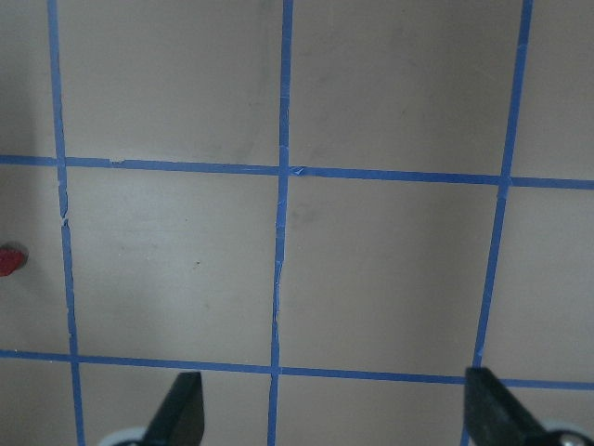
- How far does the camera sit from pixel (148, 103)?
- 456 millimetres.
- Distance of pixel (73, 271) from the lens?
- 498 millimetres.
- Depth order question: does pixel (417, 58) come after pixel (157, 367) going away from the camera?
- No.
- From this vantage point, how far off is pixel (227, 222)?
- 481 millimetres.
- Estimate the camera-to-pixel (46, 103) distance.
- 459 millimetres.
